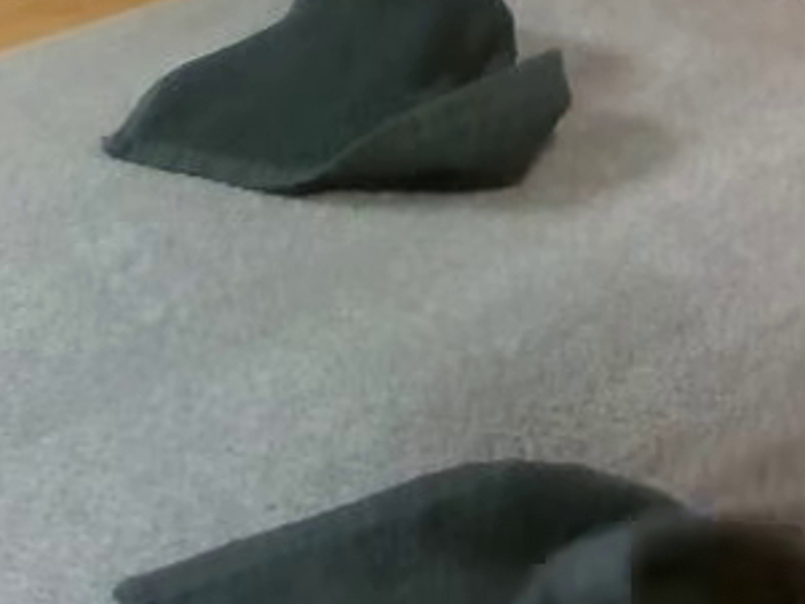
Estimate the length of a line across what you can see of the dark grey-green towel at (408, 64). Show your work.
Actual size ≈ 17.2 cm
Endpoints: (176, 69), (561, 62)
Apparent size = √((561 - 176)² + (69 - 62)²) = 385 px
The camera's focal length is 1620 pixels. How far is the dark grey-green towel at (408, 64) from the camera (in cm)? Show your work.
Depth = focal length × actual size / apparent size = 1620 × 17.2 / 385 = 72.4 cm
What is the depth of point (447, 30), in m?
0.725
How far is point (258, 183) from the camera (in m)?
0.689
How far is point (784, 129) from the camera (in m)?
0.728
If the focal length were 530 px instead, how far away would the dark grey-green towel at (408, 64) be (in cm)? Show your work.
Depth = focal length × actual size / apparent size = 530 × 17.2 / 385 = 23.7 cm
